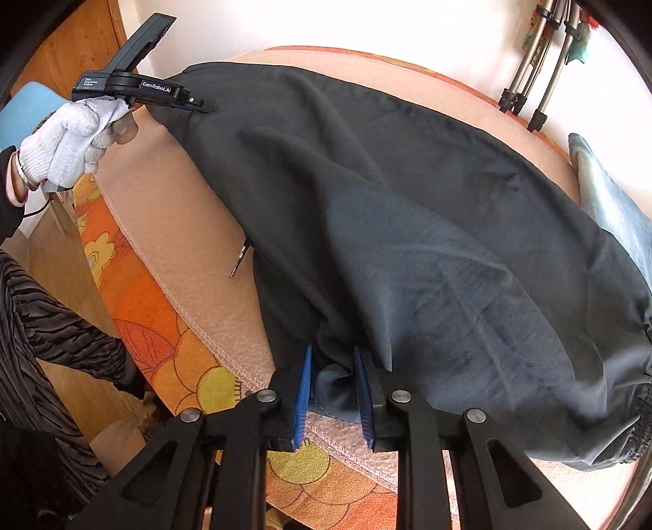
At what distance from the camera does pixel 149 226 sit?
0.16 meters

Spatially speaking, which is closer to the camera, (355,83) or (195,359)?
(195,359)

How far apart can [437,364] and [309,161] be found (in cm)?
14.4

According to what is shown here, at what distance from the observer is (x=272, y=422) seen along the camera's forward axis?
0.219 feet

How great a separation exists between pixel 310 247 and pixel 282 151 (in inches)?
3.36

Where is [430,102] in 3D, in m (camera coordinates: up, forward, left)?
(0.239, 0.248, -0.135)

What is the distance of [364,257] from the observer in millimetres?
119

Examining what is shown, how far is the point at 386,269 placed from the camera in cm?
12.0

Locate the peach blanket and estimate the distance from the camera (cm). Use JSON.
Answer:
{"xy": [183, 253], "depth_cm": 15.2}

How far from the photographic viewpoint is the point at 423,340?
117 mm

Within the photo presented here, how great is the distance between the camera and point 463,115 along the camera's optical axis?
0.794 feet

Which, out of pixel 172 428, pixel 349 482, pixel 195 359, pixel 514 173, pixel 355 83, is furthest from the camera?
pixel 355 83

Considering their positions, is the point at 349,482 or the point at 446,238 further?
the point at 446,238

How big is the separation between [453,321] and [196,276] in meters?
0.15

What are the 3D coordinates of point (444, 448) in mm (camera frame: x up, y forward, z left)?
(-52, 61, -37)

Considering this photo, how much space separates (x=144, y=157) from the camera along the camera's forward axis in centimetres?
20.7

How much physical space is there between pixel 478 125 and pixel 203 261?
34.6 cm

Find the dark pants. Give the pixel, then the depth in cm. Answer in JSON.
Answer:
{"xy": [408, 245], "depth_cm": 12.5}

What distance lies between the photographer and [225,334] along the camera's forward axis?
12.9 centimetres
